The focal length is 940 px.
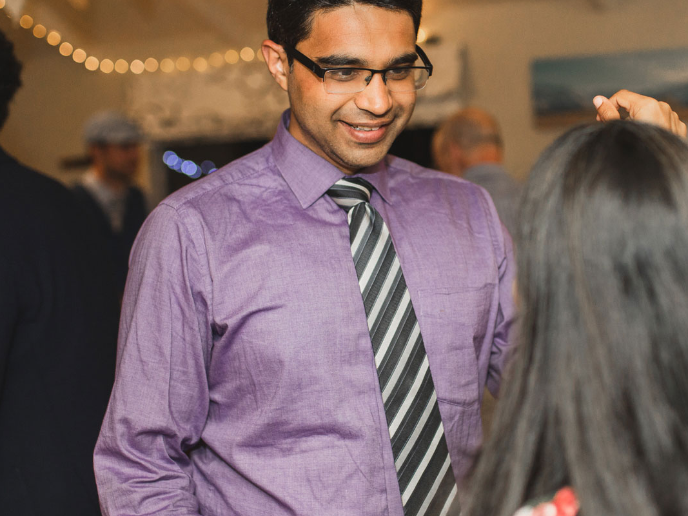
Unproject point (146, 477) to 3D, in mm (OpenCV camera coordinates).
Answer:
(-236, 265, 1168)

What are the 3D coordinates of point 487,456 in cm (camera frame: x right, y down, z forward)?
(13, 18, 83)

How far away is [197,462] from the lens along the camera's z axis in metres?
1.26

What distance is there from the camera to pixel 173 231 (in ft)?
3.97

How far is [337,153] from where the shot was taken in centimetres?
126

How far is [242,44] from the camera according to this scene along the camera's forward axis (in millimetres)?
6294

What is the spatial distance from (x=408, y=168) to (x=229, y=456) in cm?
52

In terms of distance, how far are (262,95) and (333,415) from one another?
5.17 meters

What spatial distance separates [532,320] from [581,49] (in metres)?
5.02

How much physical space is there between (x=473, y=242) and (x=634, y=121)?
562 mm

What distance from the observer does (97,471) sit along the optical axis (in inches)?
47.0

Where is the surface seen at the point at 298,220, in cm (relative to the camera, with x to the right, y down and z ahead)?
(-6, -5, 127)

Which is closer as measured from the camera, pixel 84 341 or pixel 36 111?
pixel 84 341

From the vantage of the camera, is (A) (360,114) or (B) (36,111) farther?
(B) (36,111)

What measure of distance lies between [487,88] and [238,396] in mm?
4829

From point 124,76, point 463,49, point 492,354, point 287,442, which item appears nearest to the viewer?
point 287,442

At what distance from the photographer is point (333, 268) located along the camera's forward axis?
1247 millimetres

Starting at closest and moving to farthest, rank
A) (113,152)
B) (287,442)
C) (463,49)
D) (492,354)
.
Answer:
1. (287,442)
2. (492,354)
3. (113,152)
4. (463,49)

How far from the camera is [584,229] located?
0.77 m

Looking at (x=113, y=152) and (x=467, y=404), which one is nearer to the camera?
(x=467, y=404)

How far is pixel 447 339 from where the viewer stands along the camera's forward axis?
4.24 ft

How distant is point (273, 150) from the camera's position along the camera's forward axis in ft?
4.35

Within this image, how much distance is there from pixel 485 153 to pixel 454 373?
1963 mm
